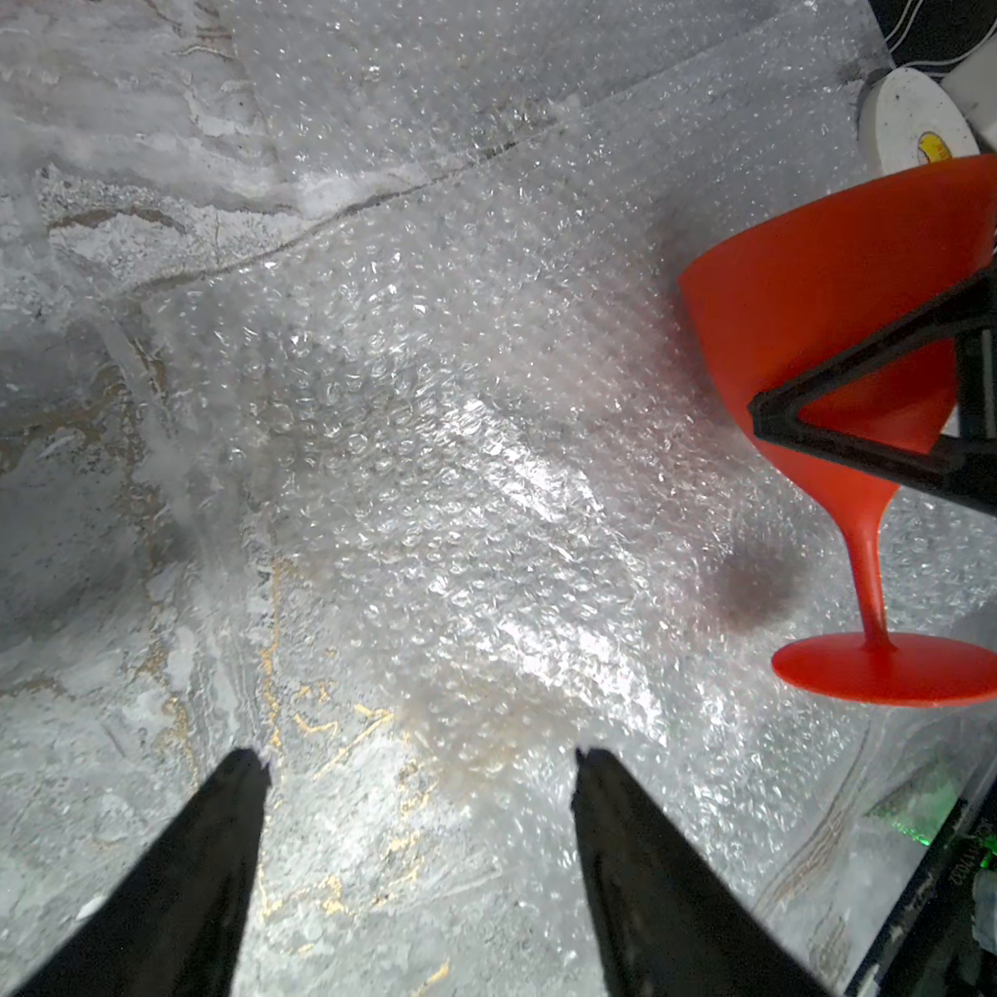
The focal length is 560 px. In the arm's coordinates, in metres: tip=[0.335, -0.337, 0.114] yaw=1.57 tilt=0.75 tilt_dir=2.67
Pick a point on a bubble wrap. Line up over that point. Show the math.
Bubble wrap: at (539, 566)
Spot straight below the gripper: (313, 695)
Error right in the image ≈ 0.088 m
Error up in the image ≈ 0.041 m
Image right, in the arm's axes = (cos(yaw), sin(yaw)) = (cos(1.57), sin(1.57)) = (0.001, 1.000)
Image up, in the arm's axes = (-sin(yaw), cos(yaw)) = (-1.000, 0.001)
Move = error right * image right + error up * image up = 0.088 * (0.001, 1.000) + 0.041 * (-1.000, 0.001) = (-0.041, 0.088) m
Goal = tip + move = (0.335, -0.337) + (-0.041, 0.088) = (0.294, -0.249) m
Length of the move = sqrt((-0.041)^2 + 0.088^2) = 0.097 m
Lined up before the move (within 0.02 m)? 0.097 >= 0.02, so no
